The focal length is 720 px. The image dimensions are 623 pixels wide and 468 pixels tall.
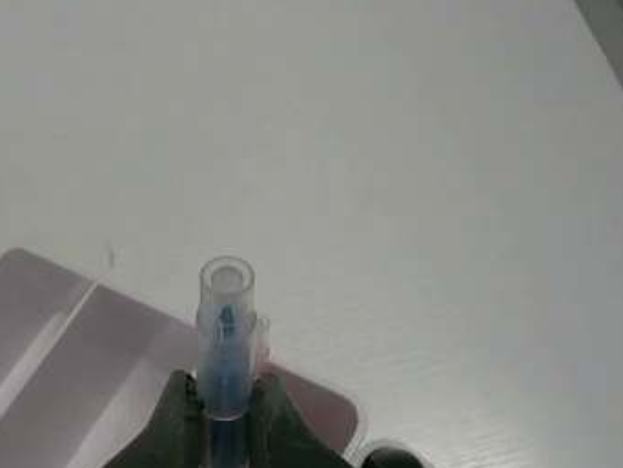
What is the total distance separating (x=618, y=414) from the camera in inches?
12.28

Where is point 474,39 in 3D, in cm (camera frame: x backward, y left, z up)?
(-39.1, -8.4, 10.1)

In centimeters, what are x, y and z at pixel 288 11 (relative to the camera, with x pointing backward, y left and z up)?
(-39.4, 1.3, 11.9)

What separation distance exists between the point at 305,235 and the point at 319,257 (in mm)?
13

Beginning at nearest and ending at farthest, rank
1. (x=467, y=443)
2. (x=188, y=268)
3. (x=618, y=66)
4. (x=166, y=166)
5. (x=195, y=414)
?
(x=195, y=414), (x=467, y=443), (x=188, y=268), (x=166, y=166), (x=618, y=66)

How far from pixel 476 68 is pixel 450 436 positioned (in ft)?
0.621

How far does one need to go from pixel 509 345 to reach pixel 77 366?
186 mm

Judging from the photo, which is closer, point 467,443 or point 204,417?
point 204,417

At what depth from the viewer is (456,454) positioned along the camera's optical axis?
30.1 centimetres

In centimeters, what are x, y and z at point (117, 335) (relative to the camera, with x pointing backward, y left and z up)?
(-26.0, 7.2, -3.8)

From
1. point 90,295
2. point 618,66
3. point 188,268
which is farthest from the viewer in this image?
point 618,66

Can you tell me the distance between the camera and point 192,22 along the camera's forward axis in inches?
15.31

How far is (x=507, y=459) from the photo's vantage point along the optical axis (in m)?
0.301

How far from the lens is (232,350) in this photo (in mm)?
119

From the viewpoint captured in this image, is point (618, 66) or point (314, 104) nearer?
point (314, 104)

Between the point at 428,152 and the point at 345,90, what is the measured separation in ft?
0.177

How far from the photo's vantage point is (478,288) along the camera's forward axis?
1.091 ft

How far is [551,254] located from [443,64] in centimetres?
11.3

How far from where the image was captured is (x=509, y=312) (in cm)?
32.9

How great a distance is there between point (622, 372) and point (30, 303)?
253 mm

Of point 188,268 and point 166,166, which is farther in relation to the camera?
point 166,166

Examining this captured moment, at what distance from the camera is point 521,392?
0.314 metres

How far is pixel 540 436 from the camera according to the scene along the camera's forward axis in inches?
12.05
